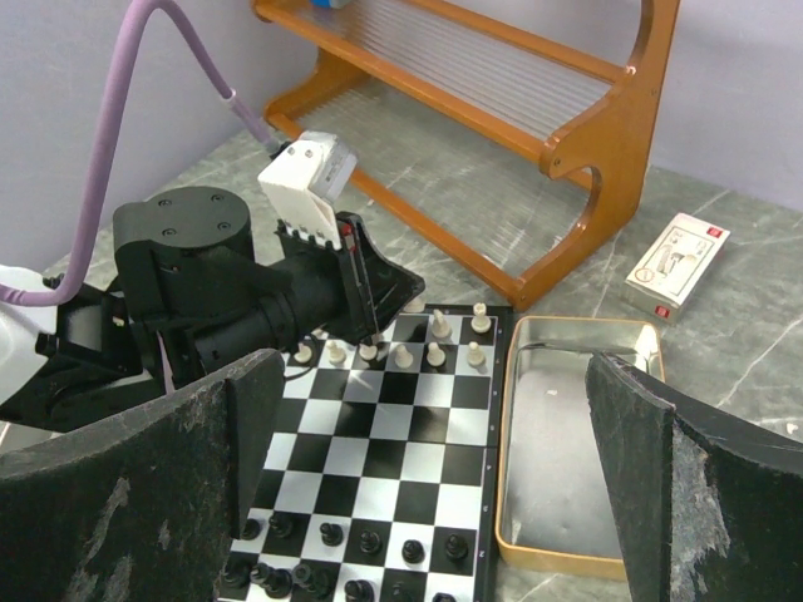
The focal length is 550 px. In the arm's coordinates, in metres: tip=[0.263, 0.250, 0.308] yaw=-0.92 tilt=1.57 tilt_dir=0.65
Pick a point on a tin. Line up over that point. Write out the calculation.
Tin: at (565, 439)
Where the gripper would land: (489, 598)
Offset right in the picture ≈ 0.066 m
Offset up in the picture ≈ 0.116 m
Picture right, in the arm's axes = (cos(yaw), sin(yaw)) = (cos(-0.92), sin(-0.92)) = (0.606, -0.796)
Picture up, in the arm's axes = (-sin(yaw), cos(yaw)) = (0.796, 0.606)
Move = offset right · picture right + offset up · picture up = 0.066 · (0.606, -0.796) + 0.116 · (0.796, 0.606) = (0.132, 0.018) m
New position = tip + move = (0.263, 0.250) + (0.132, 0.018) = (0.395, 0.268) m
Distance to move = √(0.132² + 0.018²) = 0.133 m
Lined up before the move (within 0.02 m)? 0.133 ≥ 0.02, so no
